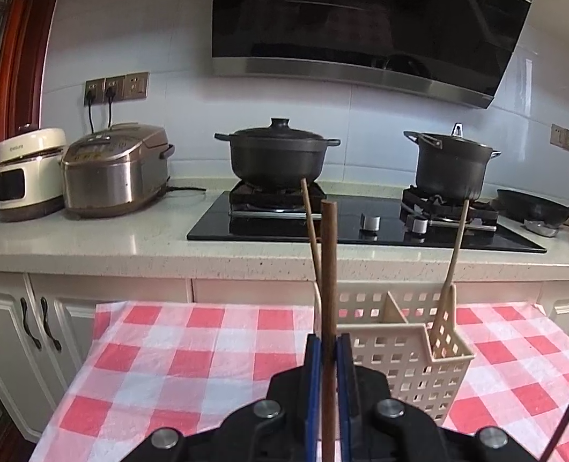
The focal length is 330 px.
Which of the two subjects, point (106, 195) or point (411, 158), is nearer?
point (106, 195)

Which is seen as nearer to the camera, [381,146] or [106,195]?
[106,195]

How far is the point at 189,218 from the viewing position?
2.387 feet

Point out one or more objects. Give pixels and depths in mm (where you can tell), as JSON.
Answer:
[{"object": "rice cooker", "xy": [116, 169], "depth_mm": 697}, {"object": "wooden-handled utensil", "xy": [454, 260], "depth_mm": 317}, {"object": "cream perforated utensil basket", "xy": [416, 367], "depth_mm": 255}, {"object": "brown wooden chopstick", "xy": [328, 287]}, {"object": "kitchen counter", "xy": [63, 238], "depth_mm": 592}]

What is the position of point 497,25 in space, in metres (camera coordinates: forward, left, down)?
(0.712, -0.610, -0.656)

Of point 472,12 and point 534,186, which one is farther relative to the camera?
point 534,186

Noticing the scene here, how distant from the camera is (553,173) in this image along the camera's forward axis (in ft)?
3.558

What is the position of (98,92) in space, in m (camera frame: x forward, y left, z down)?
(0.973, 0.671, -0.499)

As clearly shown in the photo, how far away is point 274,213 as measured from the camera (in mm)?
730

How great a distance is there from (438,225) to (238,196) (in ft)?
1.571

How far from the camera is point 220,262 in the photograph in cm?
51.8

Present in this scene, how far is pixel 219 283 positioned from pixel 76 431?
1.097 ft

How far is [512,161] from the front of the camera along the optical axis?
3.536 feet

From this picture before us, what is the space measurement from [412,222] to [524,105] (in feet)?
3.052

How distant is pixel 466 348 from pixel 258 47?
90.3cm

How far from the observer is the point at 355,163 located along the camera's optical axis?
108.7cm

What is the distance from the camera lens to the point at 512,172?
42.95 inches

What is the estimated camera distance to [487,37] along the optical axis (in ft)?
2.453
